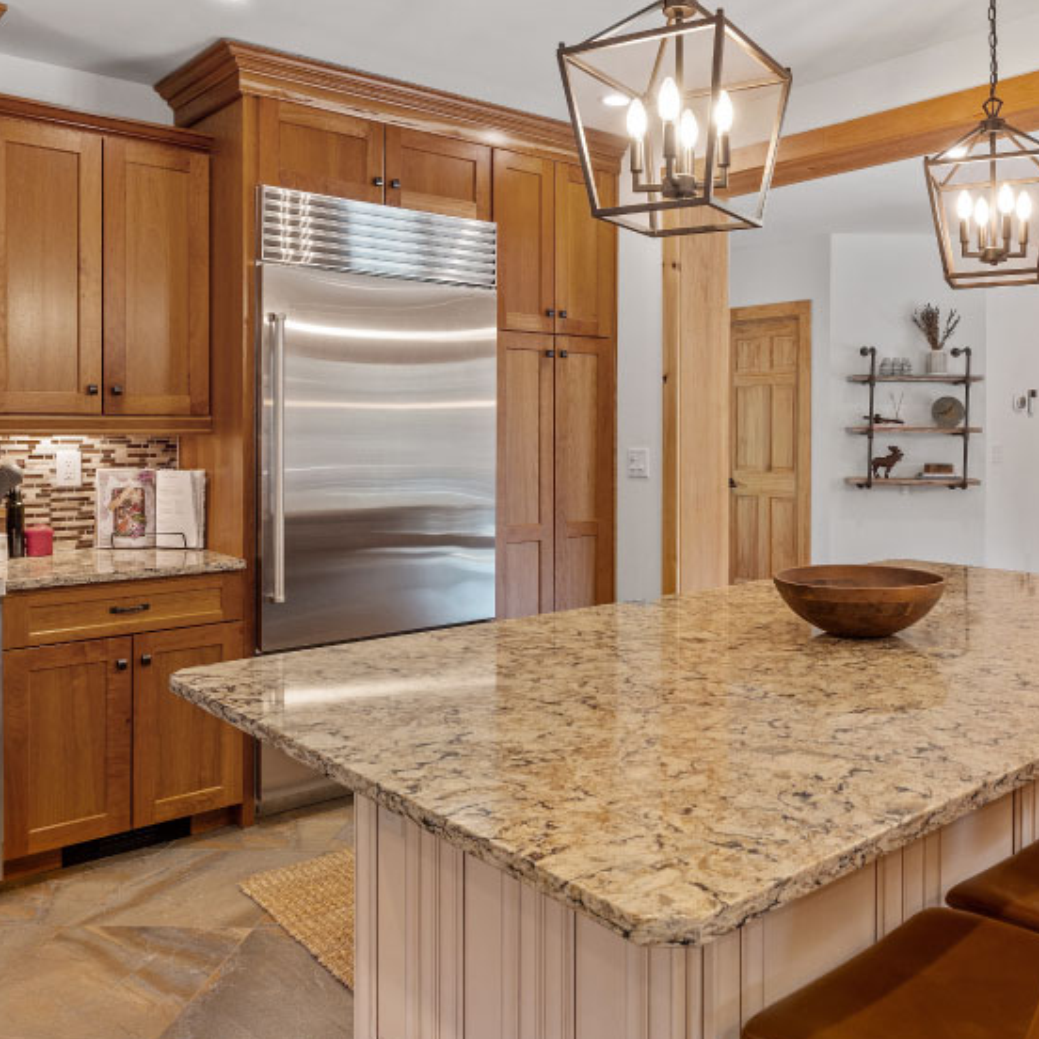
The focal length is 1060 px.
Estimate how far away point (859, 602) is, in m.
2.002
